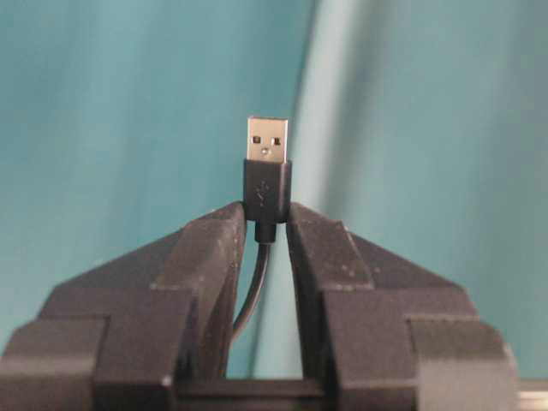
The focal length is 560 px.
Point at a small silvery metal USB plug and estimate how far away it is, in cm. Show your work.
Position in the image: (267, 133)
Edges: (266, 161), (267, 117)
Apparent span = sqrt((267 - 266)^2 + (161 - 117)^2) = 44 px
Real span: about 1.2 cm
Distance from the camera = focal length * real span / apparent span = 560 * 1.2 / 44 = 15.3 cm
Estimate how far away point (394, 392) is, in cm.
6.5
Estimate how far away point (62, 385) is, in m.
0.064
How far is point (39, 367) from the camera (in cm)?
6.6
